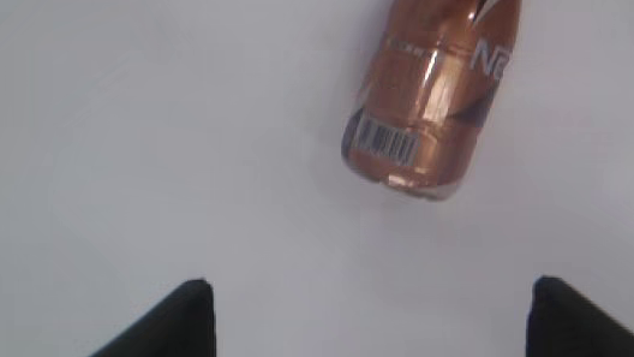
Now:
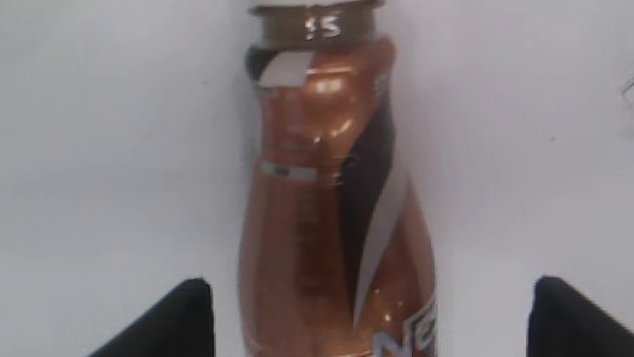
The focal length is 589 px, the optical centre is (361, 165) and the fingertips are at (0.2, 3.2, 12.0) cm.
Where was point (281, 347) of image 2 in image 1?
[421, 27]
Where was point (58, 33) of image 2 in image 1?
out of view
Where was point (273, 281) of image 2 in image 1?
out of view
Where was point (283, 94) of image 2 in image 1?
out of view
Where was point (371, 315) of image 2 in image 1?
[483, 26]
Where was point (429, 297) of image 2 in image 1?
[510, 48]
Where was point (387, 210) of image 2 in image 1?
out of view
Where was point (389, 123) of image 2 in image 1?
out of view
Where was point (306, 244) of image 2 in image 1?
out of view
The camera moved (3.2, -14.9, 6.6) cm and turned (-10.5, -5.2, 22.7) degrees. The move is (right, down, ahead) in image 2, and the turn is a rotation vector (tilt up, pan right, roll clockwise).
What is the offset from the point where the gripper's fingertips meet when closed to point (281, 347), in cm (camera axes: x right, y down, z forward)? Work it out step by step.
Match in image 1: (421, 27)
Lens distortion: small
Corrected for the turn = (421, 27) rotated by (10.5, 5.2, -22.7) degrees = (395, -117)
Parallax in y = -117 - 347 = -464 px
Pixels from centre = -117 - 165 = -282 px
Depth = (focal length × move down - pixels from centre × move ahead) / parallax = (589 × (-14.9) - (-282) × 6.6) / (-464) = (-8776.1 - (-1861.2)) / (-464) = -6914.9 / (-464) = 14.9 cm
Right of the camera = (x - centre x) × depth / focal length = (281 - 361) × 14.9 / 589 = -2.0 cm
Down from the camera = (y - centre y) × depth / focal length = (347 - 165) × 14.9 / 589 = 4.6 cm
Offset = (right, down, depth) - fingertips = (-2.0, 4.6, 14.9) - (0.2, 3.2, 12.0) = (-2.2, 1.4, 2.9) cm
Between the fingers? no
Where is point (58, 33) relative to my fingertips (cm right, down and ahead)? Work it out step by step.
Match in image 1: out of view, so can't triangulate
Depth ≈ 17.2 cm
Right of the camera ≈ -8.7 cm
Down from the camera ≈ -3.8 cm
Offset = (right, down, depth) - fingertips = (-8.7, -3.8, 17.2) - (0.2, 3.2, 12.0) = (-8.9, -7.0, 5.2) cm
Between the fingers? no
